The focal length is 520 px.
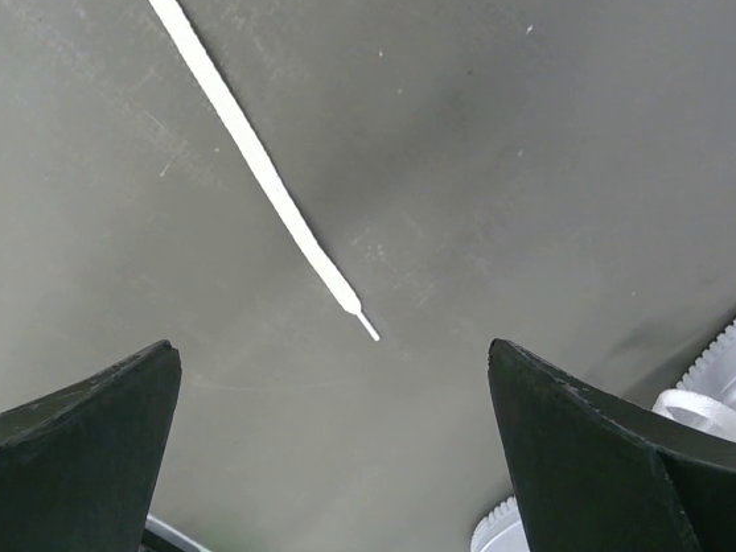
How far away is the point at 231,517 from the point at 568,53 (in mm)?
283

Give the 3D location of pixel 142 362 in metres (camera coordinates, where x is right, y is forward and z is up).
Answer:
(-0.053, 0.118, -0.020)

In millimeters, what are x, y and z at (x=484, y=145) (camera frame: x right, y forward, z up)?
(45, 202, 50)

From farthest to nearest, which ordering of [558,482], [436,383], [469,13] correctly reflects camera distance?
[436,383], [469,13], [558,482]

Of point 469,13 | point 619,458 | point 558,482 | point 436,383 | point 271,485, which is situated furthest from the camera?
point 271,485

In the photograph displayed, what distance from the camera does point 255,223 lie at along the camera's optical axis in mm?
214

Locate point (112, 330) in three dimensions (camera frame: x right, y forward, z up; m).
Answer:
(-0.119, 0.236, -0.026)

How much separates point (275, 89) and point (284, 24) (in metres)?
0.022

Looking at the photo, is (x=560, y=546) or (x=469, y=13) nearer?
(x=560, y=546)

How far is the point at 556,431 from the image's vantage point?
104mm

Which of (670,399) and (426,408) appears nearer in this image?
(670,399)

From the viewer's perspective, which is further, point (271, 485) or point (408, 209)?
point (271, 485)

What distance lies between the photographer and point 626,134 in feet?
0.658

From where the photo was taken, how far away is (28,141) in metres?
0.198

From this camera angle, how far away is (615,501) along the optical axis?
3.26 inches

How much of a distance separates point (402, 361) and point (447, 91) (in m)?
0.121

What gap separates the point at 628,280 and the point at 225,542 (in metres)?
0.261

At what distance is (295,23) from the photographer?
18.2cm

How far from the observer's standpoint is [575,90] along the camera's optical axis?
19.3 centimetres

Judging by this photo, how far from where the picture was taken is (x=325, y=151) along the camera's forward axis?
0.202 metres

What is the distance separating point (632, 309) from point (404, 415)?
11.6 cm

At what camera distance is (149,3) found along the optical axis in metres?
0.178

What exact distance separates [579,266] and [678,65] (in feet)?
0.270
